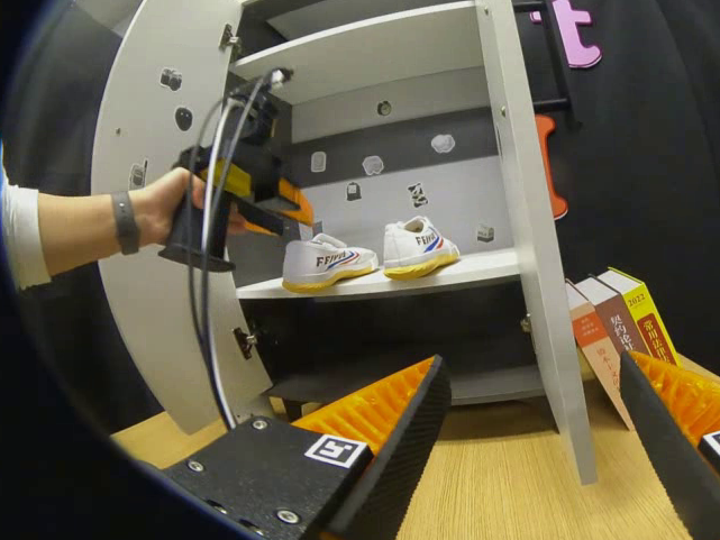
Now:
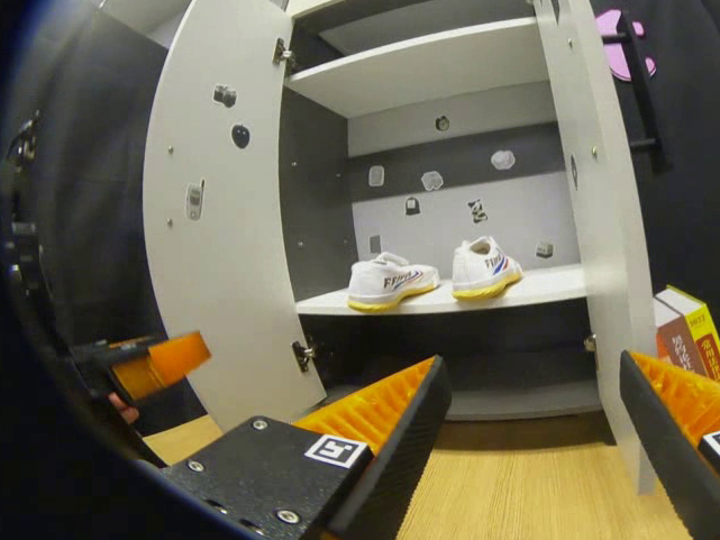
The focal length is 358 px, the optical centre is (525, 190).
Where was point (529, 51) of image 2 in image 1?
[466, 35]
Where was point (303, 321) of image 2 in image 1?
[244, 306]
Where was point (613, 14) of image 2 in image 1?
[561, 3]
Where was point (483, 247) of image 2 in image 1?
[416, 226]
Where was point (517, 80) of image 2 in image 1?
[456, 64]
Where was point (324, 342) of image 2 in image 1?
[266, 330]
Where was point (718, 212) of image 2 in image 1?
[662, 197]
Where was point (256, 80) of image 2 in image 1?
[202, 64]
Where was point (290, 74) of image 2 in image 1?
[235, 59]
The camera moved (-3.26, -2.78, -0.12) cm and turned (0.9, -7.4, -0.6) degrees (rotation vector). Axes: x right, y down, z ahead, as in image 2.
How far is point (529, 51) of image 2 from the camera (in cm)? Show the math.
Same point in image 1: (466, 35)
Lens distortion: too large to triangulate
Estimated depth ≈ 63.0 cm
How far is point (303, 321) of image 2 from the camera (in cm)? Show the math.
Same point in image 1: (244, 306)
Lens distortion: too large to triangulate
Estimated depth ≈ 48.7 cm
